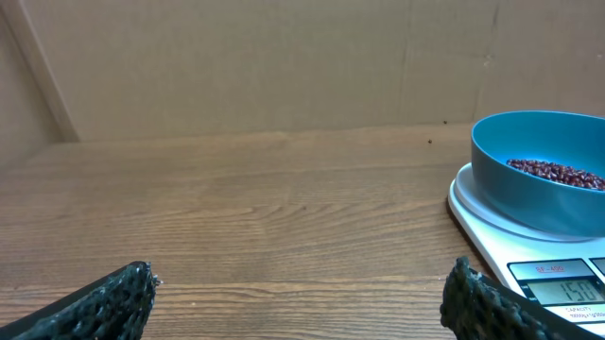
Compute the distance from the fingertips to the white scale at pixel (546, 264). The straight-line distance between the gripper tips and the white scale at pixel (546, 264) is 28.2 centimeters.
Could you work out how far sideways the hand needs to shift to line up with the light-blue bowl at pixel (560, 137)? In the left-right direction, the light-blue bowl at pixel (560, 137) is displaced from the claw by 29.7 centimeters right.
Is moving up or moving down in the wrist cam view what aims the gripper at the display at pixel (561, 292)? Pointing the TCP at the display at pixel (561, 292) means moving it in the image down.
Relative to the TCP, is the display at pixel (561, 292) off to the right? (Y/N) Y
From the tips of the fingers, how far forward along the approach axis is the light-blue bowl at pixel (560, 137)? Along the gripper's pointing direction, the light-blue bowl at pixel (560, 137) lies ahead of the fingertips by 26.3 centimeters.
How much approach distance remains between the fingertips and the display at pixel (561, 292)? The axial distance from the jaws to the display at pixel (561, 292) is 11.0 centimeters.
